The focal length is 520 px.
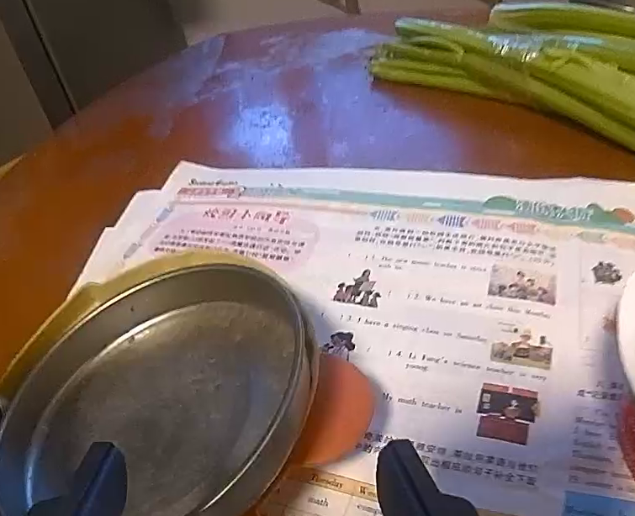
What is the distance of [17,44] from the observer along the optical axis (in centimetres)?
73.0

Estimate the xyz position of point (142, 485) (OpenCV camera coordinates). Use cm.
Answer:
(-6.3, 8.2, 16.7)

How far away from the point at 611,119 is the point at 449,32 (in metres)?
0.159

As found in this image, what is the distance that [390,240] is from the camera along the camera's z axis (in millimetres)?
284

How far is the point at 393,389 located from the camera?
21.1 centimetres

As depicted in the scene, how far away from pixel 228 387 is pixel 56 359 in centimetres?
8.8

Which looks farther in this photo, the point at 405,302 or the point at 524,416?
the point at 405,302

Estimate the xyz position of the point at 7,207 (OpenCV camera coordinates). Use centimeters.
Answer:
(-28.6, -5.5, 41.9)

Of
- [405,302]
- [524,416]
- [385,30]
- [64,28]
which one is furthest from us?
[64,28]

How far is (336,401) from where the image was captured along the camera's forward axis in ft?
0.593

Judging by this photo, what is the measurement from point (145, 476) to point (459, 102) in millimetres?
367

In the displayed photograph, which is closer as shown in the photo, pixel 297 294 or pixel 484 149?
pixel 297 294

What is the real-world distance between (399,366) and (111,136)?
0.398 meters

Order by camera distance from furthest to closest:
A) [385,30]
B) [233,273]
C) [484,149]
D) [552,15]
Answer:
[385,30] > [552,15] > [484,149] > [233,273]

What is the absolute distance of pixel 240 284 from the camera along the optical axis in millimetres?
216

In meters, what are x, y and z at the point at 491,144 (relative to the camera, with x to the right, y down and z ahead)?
(0.125, -0.083, 0.350)

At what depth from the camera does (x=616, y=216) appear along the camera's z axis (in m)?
0.266

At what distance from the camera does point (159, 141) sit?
448mm

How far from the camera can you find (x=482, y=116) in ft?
1.260

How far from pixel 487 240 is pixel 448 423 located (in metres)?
0.113

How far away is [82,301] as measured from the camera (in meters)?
0.227

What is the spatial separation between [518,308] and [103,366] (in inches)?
7.73
